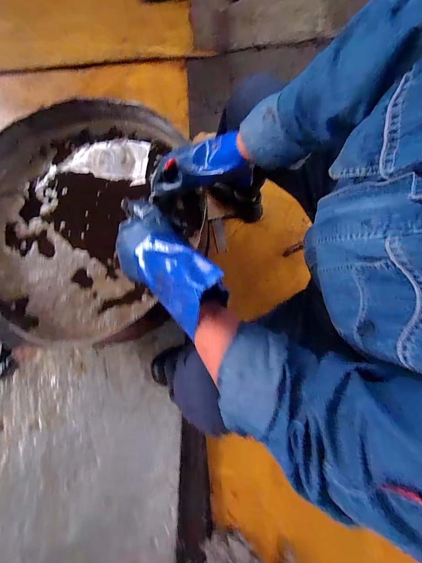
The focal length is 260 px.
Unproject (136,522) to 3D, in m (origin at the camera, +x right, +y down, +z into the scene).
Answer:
(-0.198, 0.585, 0.715)

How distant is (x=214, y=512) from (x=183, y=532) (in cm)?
10.1

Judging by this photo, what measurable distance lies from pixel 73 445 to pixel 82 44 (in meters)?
1.650

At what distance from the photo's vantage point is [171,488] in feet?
2.407

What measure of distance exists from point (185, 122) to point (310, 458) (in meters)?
1.178

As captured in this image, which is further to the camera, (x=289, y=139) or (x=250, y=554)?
(x=250, y=554)

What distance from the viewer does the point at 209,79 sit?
1.042 metres

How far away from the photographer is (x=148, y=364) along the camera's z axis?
30.88 inches

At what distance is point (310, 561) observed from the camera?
0.806 m

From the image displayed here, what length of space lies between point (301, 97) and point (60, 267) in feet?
1.785

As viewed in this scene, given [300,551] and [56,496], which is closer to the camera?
[56,496]

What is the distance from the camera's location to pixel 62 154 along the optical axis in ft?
2.030

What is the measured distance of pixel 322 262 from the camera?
333 mm

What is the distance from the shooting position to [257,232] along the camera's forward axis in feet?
3.104

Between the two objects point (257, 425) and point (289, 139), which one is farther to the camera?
point (289, 139)

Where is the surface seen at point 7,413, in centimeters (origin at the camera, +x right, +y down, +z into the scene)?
(-60.2, 37.1, 75.5)

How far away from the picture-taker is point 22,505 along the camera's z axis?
28.23 inches

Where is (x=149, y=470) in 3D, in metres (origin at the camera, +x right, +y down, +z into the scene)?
(-0.173, 0.484, 0.744)

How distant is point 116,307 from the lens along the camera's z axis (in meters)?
0.534

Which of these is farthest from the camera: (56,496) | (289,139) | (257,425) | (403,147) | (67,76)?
(67,76)

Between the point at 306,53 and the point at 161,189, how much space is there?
3.479 feet

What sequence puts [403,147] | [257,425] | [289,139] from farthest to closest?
[289,139]
[257,425]
[403,147]

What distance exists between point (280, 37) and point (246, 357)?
147.4cm
